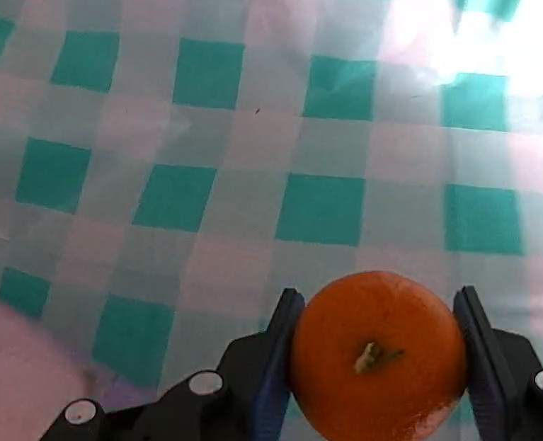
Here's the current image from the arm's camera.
Length of the straight line joining point 524,318 and point 413,277? Measure in cm. Answer in JSON.
Answer: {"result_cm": 7.7}
Please report the distance between the lens and point 524,318. Measure in cm. Answer in JSON.
Answer: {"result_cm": 23.1}
What's the distance from my viewpoint to point 404,148? Measure in cm. Answer in JSON.
Answer: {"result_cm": 31.4}
Depth comparison between point 259,49 and point 486,195: which is farther? Answer in JSON.
Answer: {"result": "point 259,49"}
Work out how far point 259,49 is from point 486,195. Measure in cm. Answer in JSON.
Answer: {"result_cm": 21.1}
Estimate how far from the lens point 365,296 is. Measure in cm. Answer in JSON.
Answer: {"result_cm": 9.3}
What's the depth to point 14,305? Measure in cm. Answer in JSON.
Answer: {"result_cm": 29.9}
